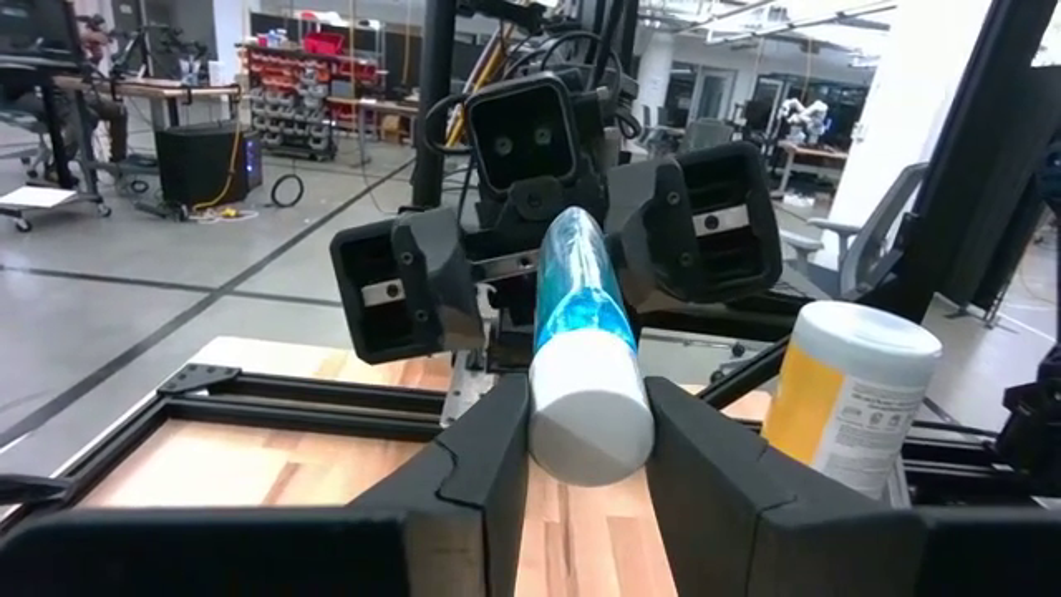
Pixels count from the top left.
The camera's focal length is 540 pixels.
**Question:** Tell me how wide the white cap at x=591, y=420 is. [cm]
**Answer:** Maybe 1.9 cm.

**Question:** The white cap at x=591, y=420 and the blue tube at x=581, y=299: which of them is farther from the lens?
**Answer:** The blue tube, it's more distant.

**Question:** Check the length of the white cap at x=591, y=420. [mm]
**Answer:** It's about 28 mm long.

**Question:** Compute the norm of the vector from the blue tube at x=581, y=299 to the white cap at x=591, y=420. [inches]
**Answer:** approx 1.3 in

